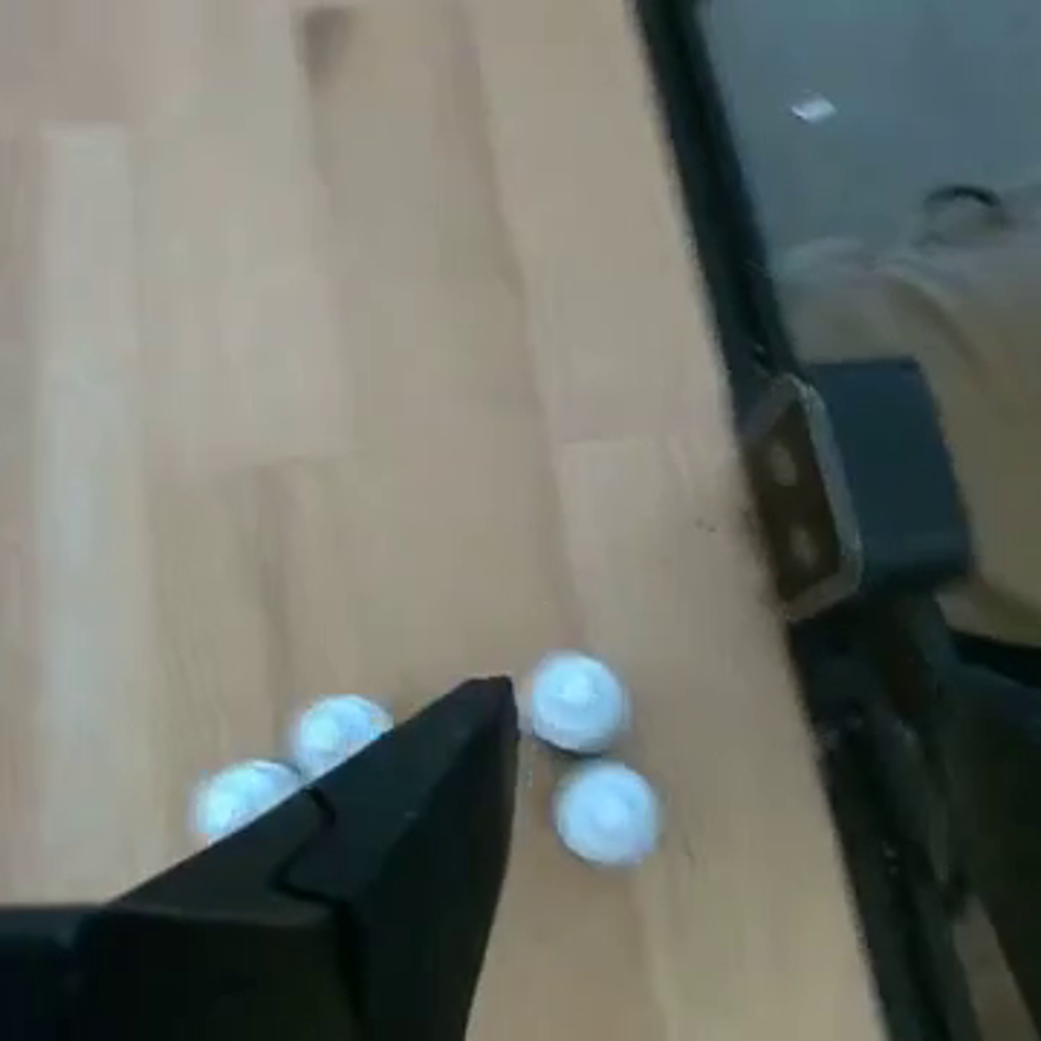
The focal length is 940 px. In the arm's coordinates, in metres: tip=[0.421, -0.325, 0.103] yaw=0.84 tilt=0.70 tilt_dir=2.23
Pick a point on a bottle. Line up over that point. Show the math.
Bottle: at (576, 692)
Where the gripper would land: (614, 772)
Offset right in the image ~ -0.012 m
Offset up in the image ~ 0.009 m
Image right, in the arm's axes = (cos(yaw), sin(yaw)) = (cos(0.84), sin(0.84)) = (0.667, 0.745)
Image up, in the arm's axes = (-sin(yaw), cos(yaw)) = (-0.745, 0.667)
Move = offset right * image right + offset up * image up = -0.012 * (0.667, 0.745) + 0.009 * (-0.745, 0.667) = (-0.015, -0.003) m
Goal = tip + move = (0.421, -0.325) + (-0.015, -0.003) = (0.406, -0.328) m
Distance to move = sqrt((-0.015)**2 + (-0.003)**2) = 0.015 m
Lined up before moving (within 0.02 m)? 0.015 < 0.02, so yes
